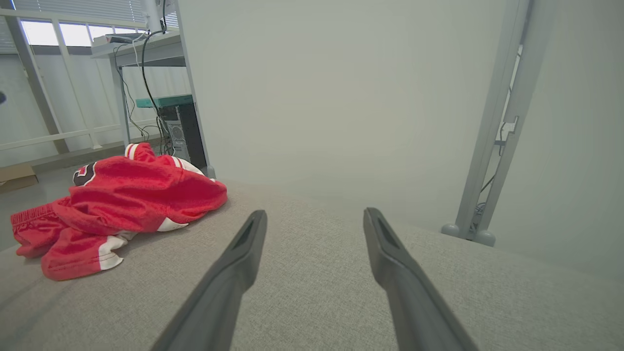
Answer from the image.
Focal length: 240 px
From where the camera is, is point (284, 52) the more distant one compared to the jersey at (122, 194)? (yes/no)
yes
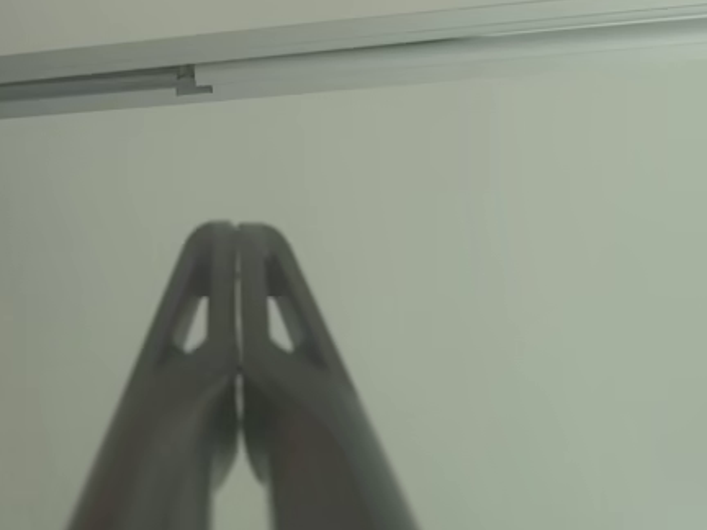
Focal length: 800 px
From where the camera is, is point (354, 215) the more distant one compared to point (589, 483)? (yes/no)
no
